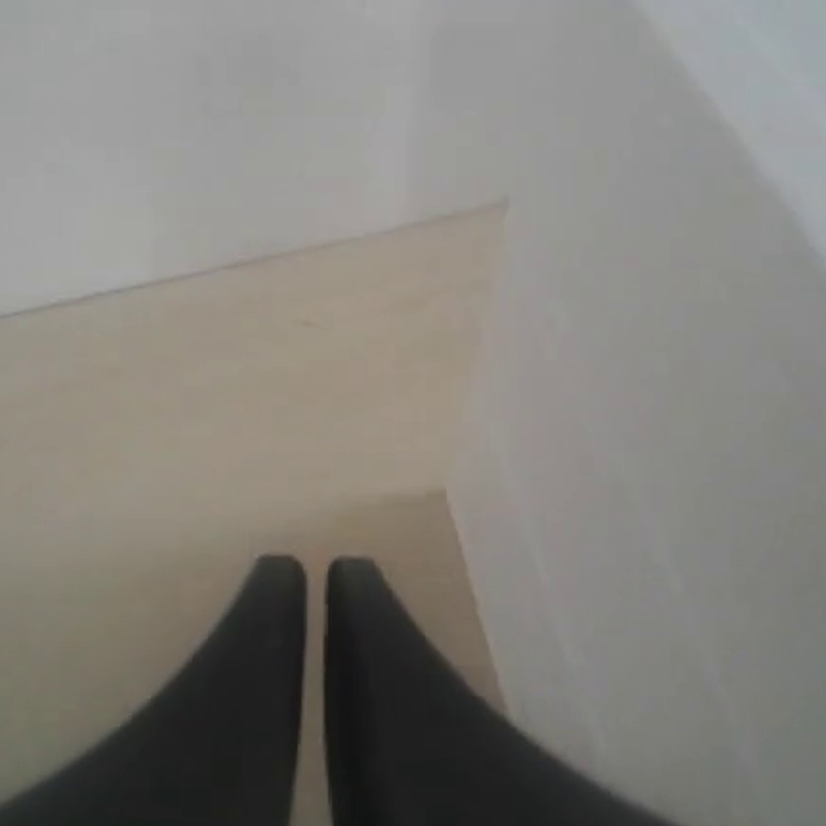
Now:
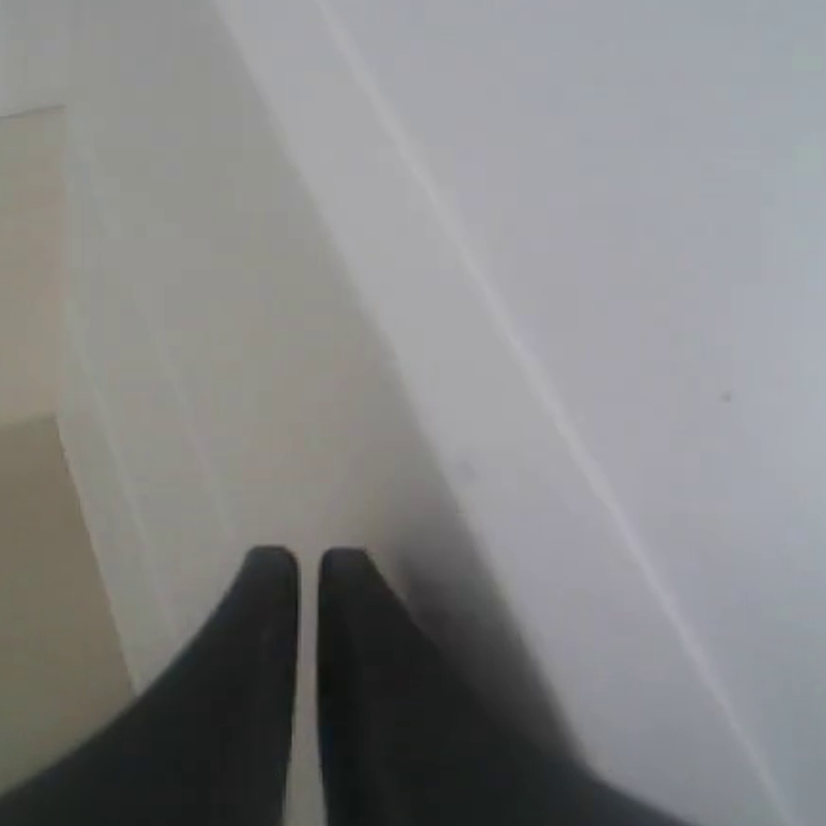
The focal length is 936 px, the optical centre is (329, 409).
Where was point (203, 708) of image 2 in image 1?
on the gripper
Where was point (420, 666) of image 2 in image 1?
on the gripper
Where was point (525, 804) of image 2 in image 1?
on the gripper
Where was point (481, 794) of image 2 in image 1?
on the gripper
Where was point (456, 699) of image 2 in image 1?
on the gripper
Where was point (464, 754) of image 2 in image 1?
on the gripper
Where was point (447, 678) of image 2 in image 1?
on the gripper
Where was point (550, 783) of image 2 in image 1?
on the gripper
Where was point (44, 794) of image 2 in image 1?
on the gripper
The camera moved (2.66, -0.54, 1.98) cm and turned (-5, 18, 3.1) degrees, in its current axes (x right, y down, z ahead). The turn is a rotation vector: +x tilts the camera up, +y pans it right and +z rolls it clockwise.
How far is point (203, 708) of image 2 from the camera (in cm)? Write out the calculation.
Same point in image 1: it moves with the camera, so can't triangulate
Depth by eye ≈ 7.8 cm
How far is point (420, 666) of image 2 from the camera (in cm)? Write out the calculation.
Same point in image 1: it moves with the camera, so can't triangulate
Depth by eye ≈ 8.6 cm
